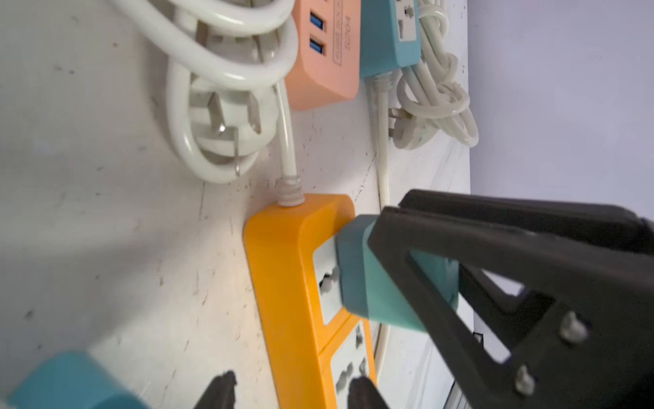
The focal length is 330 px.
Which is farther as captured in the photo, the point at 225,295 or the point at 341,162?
the point at 341,162

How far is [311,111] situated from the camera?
0.615ft

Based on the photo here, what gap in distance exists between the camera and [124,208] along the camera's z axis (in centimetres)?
10.2

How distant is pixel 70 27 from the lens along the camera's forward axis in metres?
0.09

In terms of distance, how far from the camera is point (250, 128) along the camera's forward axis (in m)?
0.12

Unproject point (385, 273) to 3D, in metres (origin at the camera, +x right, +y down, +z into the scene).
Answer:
(0.024, 0.027, 0.141)

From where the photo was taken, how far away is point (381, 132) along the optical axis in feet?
0.83

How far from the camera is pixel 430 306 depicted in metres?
0.13

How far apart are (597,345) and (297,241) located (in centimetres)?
9.6

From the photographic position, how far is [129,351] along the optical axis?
104 millimetres

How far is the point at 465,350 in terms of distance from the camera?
0.12 m

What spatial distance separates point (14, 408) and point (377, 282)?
121mm

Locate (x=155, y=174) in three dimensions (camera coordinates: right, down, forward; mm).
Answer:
(-60, -10, 110)

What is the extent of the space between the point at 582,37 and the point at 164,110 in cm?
56.0

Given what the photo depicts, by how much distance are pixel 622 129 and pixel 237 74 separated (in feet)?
1.82

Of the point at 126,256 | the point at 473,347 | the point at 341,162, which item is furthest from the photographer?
the point at 341,162

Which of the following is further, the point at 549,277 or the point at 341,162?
the point at 341,162

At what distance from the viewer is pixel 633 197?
1.561ft

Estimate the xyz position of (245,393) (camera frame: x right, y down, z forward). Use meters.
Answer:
(-0.038, 0.083, 0.150)

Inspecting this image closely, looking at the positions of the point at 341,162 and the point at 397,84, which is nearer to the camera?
the point at 341,162

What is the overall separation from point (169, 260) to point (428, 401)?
37.1 cm

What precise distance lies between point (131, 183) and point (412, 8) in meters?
0.21

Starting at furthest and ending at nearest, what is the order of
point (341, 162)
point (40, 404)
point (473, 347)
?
point (341, 162)
point (473, 347)
point (40, 404)
